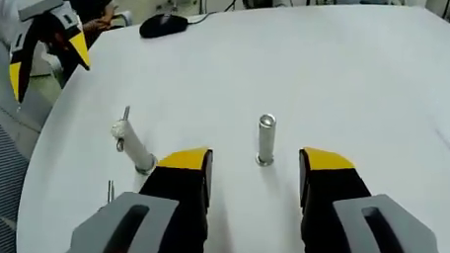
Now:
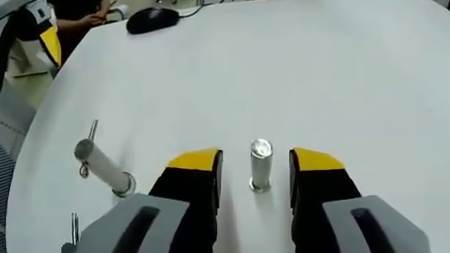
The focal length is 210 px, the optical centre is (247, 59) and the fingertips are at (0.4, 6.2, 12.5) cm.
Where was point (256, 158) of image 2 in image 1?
[264, 128]
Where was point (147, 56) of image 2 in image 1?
[161, 59]
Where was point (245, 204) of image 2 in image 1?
[247, 183]
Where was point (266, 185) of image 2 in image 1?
[270, 159]
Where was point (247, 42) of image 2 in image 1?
[251, 47]
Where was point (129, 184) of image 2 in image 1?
[152, 163]
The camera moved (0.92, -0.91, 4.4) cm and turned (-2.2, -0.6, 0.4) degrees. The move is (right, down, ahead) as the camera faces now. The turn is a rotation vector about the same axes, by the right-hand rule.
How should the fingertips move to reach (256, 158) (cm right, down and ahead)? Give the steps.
Match in image 1: (264, 128)
Lens distortion: too large to triangulate
Depth ≈ 11.2 cm
Right of the camera ≈ 0.5 cm
Down from the camera ≈ 5.7 cm
From the fingertips = (right, down, depth) - fingertips = (0.5, 5.7, 11.2) - (0.4, 6.2, 12.5) = (0.1, -0.5, -1.3) cm
Would the fingertips close on that exact spot? yes
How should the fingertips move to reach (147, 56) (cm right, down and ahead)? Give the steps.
Match in image 1: (161, 59)
Lens distortion: too large to triangulate
Depth ≈ 30.1 cm
Right of the camera ≈ -15.5 cm
Down from the camera ≈ -0.5 cm
From the fingertips = (right, down, depth) - fingertips = (-15.5, -0.5, 30.1) - (0.4, 6.2, 12.5) = (-15.9, -6.7, 17.6) cm
Would the fingertips close on that exact spot? no
